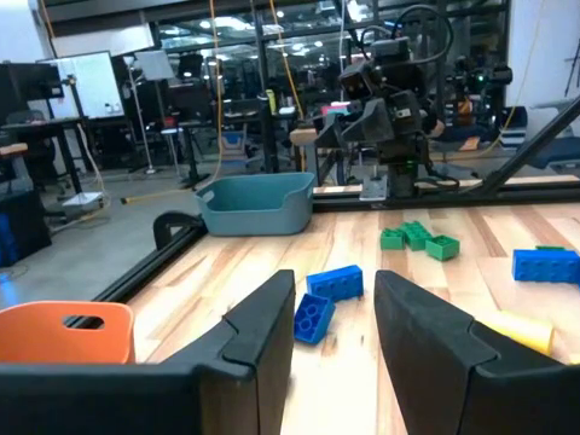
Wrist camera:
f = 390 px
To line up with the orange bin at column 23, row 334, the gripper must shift left.
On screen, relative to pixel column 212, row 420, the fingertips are higher.
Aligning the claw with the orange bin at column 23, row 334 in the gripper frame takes 11 in to the left and 7 in down.
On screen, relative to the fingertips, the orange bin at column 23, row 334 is lower.
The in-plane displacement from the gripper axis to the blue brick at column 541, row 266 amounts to 10 in to the right and 6 in down.
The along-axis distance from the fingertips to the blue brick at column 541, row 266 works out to 12 in.
